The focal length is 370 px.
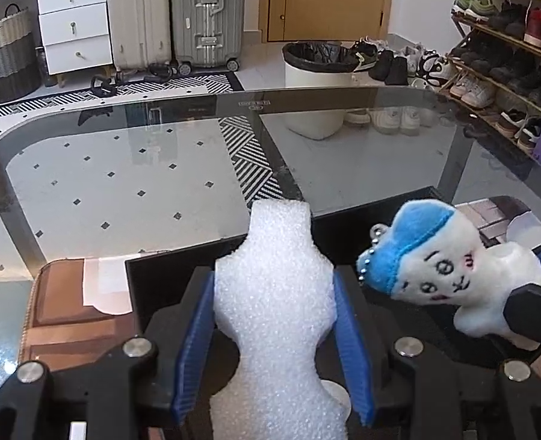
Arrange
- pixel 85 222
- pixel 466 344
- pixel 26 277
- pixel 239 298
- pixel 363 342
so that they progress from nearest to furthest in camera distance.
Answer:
1. pixel 363 342
2. pixel 239 298
3. pixel 466 344
4. pixel 26 277
5. pixel 85 222

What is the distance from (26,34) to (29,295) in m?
1.860

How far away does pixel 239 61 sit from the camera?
1.854m

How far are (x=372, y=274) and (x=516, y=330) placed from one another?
5.6 cm

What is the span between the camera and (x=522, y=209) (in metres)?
0.310

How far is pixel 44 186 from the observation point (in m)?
0.317

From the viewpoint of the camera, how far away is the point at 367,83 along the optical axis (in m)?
1.674

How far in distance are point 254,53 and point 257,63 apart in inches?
6.23

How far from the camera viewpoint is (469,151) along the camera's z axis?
416 mm

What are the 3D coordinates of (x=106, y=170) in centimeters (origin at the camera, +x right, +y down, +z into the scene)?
(-16.3, -4.6, 34.1)

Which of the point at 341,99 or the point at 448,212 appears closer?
the point at 448,212

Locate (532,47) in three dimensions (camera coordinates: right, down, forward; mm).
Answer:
(1018, -632, 1043)

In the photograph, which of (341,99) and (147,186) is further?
(341,99)

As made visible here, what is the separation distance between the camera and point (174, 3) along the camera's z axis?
1448mm

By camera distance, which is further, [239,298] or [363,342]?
[239,298]

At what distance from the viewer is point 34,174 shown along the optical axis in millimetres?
333

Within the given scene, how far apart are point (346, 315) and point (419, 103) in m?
0.518

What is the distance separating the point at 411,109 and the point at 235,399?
20.30 inches

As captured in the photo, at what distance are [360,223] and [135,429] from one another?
0.153 meters

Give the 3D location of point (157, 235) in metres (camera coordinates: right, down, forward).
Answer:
(-0.087, 0.013, 0.277)

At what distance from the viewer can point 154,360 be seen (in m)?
0.078

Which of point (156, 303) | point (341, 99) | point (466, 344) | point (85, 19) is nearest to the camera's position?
point (156, 303)

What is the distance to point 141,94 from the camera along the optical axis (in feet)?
4.928
